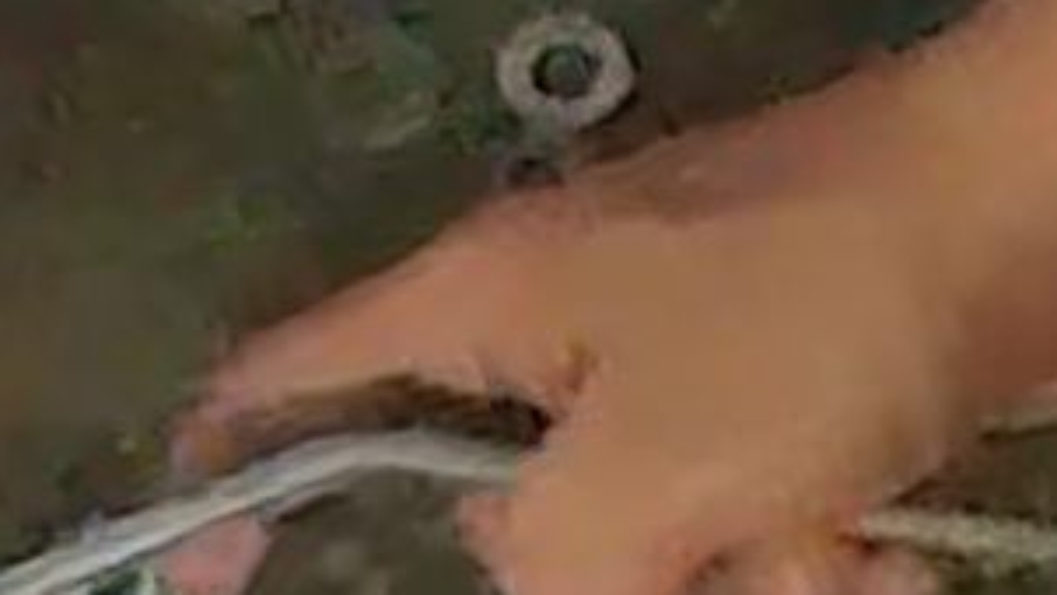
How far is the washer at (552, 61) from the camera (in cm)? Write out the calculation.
Opposite edges: (493, 72), (636, 72)
Physical size ≈ 2.8 cm
Size in pixels = 636 - 493 = 143 px
Focal length ≈ 2780 px
Depth = focal length · physical size / size in pixels = 2780 · 2.8 / 143 = 54.4 cm
